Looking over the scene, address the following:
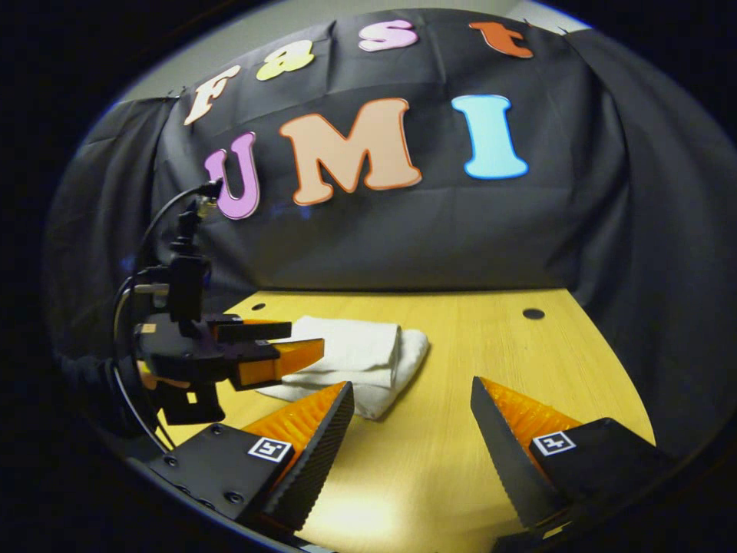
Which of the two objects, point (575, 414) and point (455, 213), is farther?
point (455, 213)

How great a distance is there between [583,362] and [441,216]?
515 mm

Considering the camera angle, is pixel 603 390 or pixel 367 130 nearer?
pixel 603 390

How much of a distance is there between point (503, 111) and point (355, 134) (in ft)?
1.293

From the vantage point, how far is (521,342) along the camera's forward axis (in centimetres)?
40.5

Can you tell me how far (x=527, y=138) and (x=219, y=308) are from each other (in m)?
1.234

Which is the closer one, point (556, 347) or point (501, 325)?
point (556, 347)

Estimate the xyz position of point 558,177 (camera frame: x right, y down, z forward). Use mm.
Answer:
(453, -288, 427)

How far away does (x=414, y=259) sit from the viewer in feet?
2.232

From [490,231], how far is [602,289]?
0.413 m

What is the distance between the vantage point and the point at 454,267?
652 mm

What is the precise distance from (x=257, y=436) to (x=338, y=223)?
2.229 ft

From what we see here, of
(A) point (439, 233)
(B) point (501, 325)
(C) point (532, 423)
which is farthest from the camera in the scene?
(A) point (439, 233)

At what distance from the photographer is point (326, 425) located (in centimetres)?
9.7

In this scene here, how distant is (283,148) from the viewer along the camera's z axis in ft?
2.028

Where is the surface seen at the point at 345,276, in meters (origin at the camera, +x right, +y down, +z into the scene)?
(-0.075, 0.001, 0.780)

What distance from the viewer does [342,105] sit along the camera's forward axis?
1.706 feet

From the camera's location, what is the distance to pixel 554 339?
14.95 inches

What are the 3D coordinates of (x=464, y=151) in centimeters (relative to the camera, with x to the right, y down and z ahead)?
(22.9, -36.4, 51.6)

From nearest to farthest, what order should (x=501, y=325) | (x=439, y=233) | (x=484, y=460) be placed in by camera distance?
1. (x=484, y=460)
2. (x=501, y=325)
3. (x=439, y=233)

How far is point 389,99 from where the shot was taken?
19.50 inches

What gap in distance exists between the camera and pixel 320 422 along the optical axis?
0.325ft

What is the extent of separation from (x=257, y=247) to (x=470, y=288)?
2.382ft
